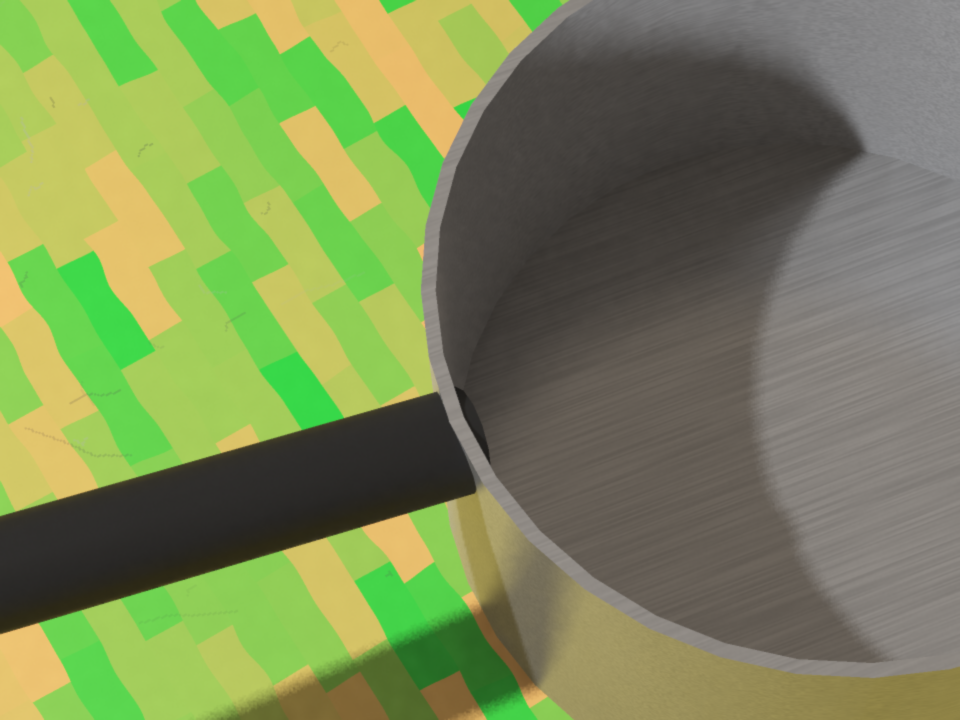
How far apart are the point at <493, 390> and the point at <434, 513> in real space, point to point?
Around 3.2 cm
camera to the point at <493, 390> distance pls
Around 73.2 cm
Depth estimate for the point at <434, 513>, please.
Around 72.4 cm
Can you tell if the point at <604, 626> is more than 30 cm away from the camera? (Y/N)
Y
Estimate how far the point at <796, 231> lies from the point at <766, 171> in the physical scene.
Around 1.7 cm
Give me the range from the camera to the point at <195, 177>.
Around 76.0 cm
